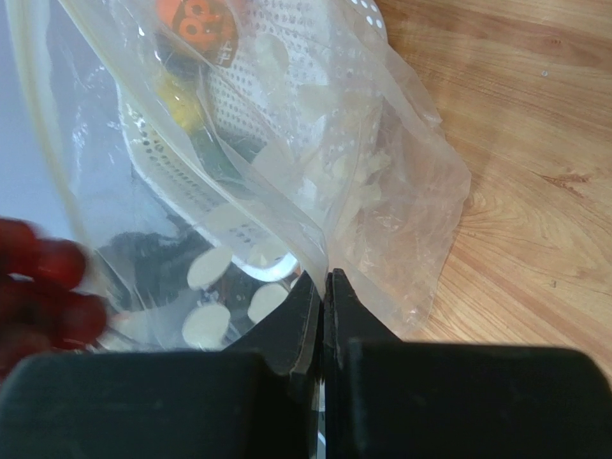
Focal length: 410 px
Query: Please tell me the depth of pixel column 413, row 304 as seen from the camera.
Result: About 310 mm
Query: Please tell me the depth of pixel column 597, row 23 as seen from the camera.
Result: About 195 mm
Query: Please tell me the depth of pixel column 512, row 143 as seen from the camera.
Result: About 239 mm
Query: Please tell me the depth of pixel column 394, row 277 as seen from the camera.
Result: About 300 mm
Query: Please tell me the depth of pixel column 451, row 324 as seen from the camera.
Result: About 300 mm
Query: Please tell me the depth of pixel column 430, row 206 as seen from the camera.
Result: About 281 mm
